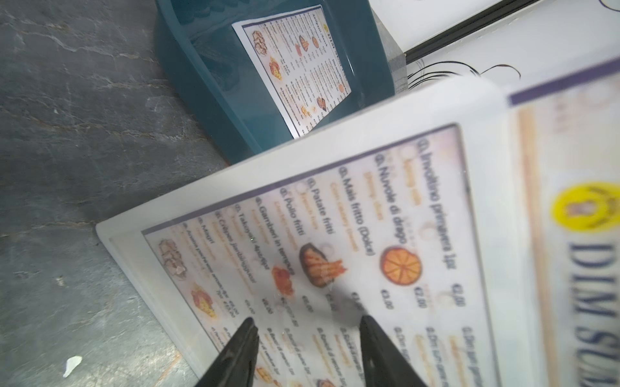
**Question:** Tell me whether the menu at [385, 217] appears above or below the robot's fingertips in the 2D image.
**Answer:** In the 2D image, the menu at [385, 217] is above the robot's fingertips.

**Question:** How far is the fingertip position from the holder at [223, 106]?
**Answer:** Around 13.5 cm to the holder at [223, 106].

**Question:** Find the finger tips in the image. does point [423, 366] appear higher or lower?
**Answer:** Point [423, 366] is lower in the image.

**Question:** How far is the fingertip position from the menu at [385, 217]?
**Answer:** Around 5.5 cm to the menu at [385, 217].

